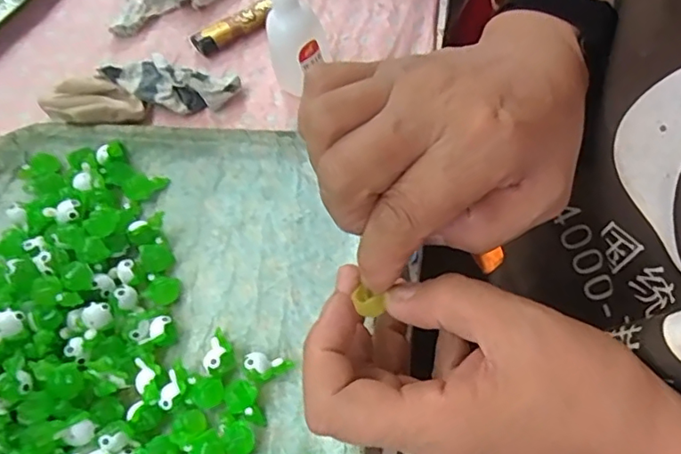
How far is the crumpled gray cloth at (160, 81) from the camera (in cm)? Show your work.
Endpoints: (102, 66), (230, 101)
Physical size ~ 9.3 cm
Size in pixels = sqrt((230 - 102)**2 + (101 - 66)**2) = 133 px
Focal length ~ 560 px
Depth = focal length * physical size / size in pixels = 560 * 9.3 / 133 = 39.2 cm
